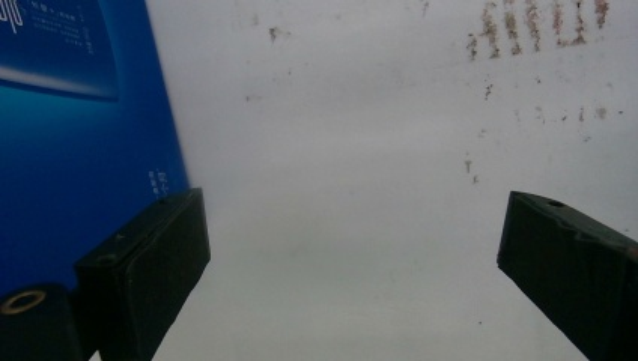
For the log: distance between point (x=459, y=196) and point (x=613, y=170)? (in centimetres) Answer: Roughly 8.6 cm in a straight line.
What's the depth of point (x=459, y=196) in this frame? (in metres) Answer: Around 0.205 m.
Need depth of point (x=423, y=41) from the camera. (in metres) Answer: Estimated at 0.189 m.
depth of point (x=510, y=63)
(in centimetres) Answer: Somewhere near 18.5 cm.
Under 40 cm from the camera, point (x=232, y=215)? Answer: Yes
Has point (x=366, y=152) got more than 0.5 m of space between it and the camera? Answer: No
